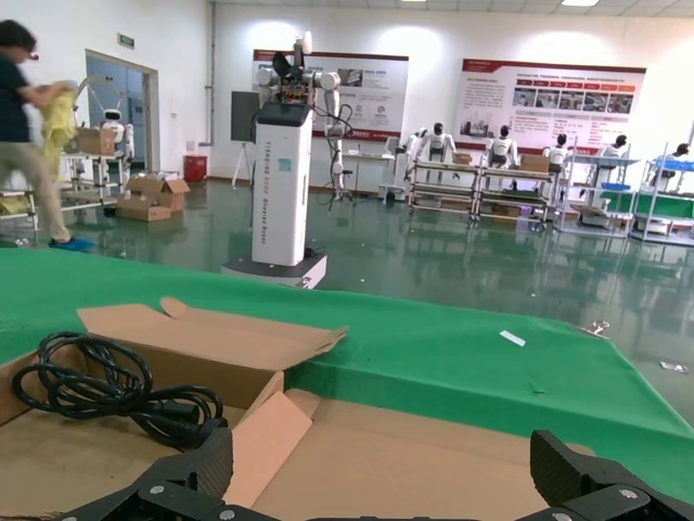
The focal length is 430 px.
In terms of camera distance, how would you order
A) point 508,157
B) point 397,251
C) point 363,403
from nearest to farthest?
point 363,403, point 397,251, point 508,157

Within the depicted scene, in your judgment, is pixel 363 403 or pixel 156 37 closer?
pixel 363 403

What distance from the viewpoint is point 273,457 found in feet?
1.16

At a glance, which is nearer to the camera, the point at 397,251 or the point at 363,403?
the point at 363,403

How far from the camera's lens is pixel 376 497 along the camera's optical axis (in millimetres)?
339

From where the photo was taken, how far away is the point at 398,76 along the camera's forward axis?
6.15 meters

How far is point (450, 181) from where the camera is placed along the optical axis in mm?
6012

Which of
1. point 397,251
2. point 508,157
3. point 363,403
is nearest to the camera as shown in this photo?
point 363,403

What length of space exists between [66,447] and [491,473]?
383 millimetres

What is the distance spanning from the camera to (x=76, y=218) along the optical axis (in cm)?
455.7

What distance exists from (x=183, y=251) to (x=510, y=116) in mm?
4815

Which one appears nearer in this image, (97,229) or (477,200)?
(97,229)

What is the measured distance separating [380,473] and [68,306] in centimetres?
56.9

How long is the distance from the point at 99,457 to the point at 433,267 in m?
3.51

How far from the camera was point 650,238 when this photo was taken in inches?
205.75

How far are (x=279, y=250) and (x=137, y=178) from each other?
3224 mm

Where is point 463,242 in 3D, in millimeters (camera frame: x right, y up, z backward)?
(1255, 225, -4674)

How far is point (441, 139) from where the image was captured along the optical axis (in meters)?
5.92

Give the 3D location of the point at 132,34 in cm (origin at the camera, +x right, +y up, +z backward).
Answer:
(-288.4, 304.8, -559.7)

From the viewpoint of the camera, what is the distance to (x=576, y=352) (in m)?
0.62

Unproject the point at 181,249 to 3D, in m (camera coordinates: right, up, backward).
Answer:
(-1.521, 0.127, -3.845)

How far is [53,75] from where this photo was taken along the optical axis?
476.2cm

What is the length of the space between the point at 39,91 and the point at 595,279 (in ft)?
15.43
